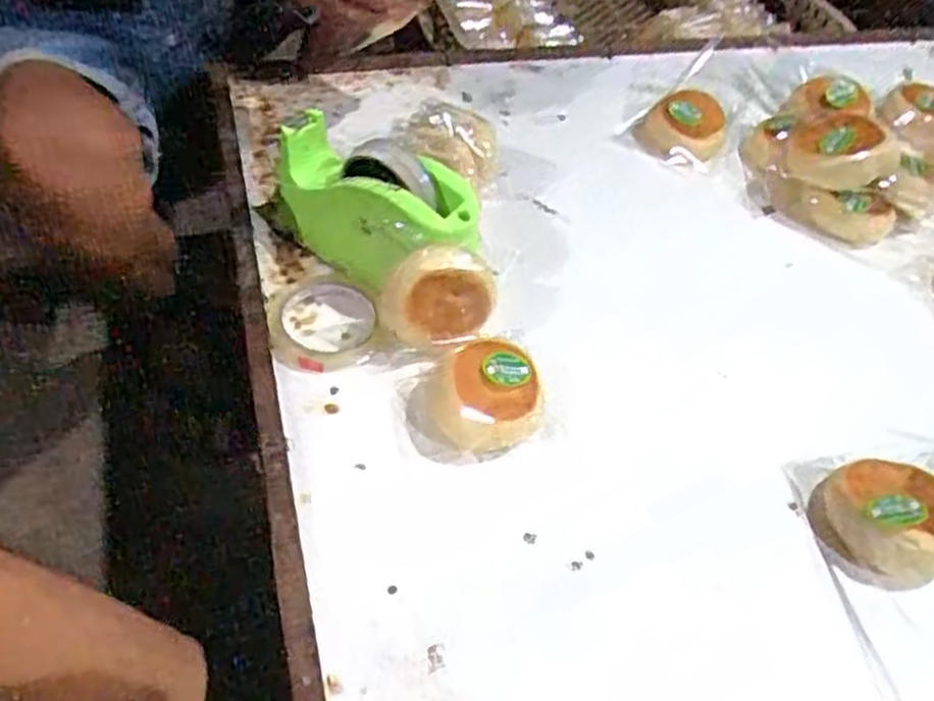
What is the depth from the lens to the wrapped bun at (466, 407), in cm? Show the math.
Edges: (405, 399), (543, 399)
Real size parallel to the image plane ≈ 10.6 cm
Size in the image = 543 - 405 = 138 px
Focal length ≈ 780 px
Depth = focal length * real size / size in the image = 780 * 10.6 / 138 = 59.9 cm
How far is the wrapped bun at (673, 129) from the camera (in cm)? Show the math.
Edges: (630, 129), (726, 129)
Real size parallel to the image plane ≈ 10.5 cm
Size in the image = 726 - 630 = 96 px
Depth = focal length * real size / size in the image = 780 * 10.5 / 96 = 85.3 cm
